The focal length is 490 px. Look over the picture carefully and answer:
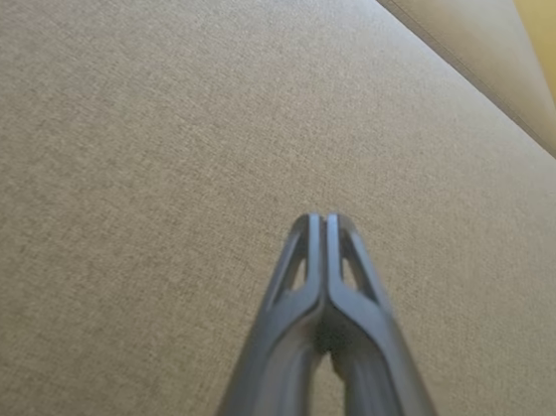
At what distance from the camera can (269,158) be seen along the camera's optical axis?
235 millimetres

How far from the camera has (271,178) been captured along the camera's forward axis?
0.23 metres

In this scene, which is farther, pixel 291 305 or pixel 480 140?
pixel 480 140

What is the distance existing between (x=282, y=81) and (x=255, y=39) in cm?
3.1

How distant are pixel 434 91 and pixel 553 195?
0.16 m

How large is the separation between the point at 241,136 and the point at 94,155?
6.9 centimetres

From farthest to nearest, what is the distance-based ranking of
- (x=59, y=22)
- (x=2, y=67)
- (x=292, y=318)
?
(x=59, y=22) → (x=2, y=67) → (x=292, y=318)

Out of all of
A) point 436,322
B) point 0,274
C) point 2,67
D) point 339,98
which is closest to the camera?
point 0,274

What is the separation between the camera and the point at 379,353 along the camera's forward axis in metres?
0.07

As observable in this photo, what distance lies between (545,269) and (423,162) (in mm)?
127

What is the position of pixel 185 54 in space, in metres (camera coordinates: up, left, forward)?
(0.075, 0.045, 0.237)

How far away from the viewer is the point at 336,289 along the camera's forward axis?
0.263 ft

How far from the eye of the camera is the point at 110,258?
175 millimetres

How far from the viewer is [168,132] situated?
20.9 cm

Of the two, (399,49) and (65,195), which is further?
(399,49)

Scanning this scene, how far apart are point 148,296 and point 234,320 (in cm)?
3.4

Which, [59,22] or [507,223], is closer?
[59,22]

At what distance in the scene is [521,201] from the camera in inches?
14.73

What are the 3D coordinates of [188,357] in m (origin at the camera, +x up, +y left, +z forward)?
(-0.053, 0.031, 0.177)

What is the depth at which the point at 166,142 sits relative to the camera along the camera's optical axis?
206 millimetres

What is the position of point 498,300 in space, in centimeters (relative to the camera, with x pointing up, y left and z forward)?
(-5.6, -13.3, 28.6)

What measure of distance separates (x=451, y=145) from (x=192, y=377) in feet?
0.85

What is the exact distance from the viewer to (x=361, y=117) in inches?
11.67
